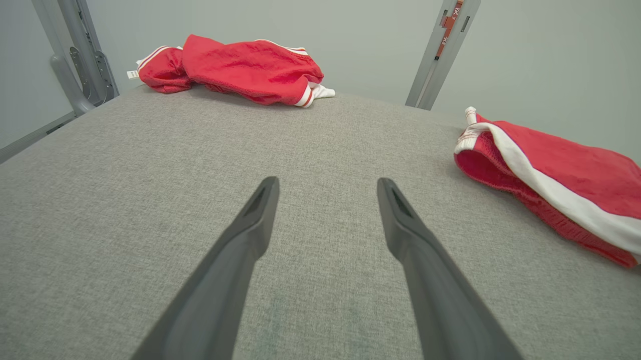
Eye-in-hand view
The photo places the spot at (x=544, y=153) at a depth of 24 centimetres.
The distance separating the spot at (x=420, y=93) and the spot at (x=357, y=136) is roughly 51 centimetres.
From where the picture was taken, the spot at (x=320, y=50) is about 67 centimetres away.
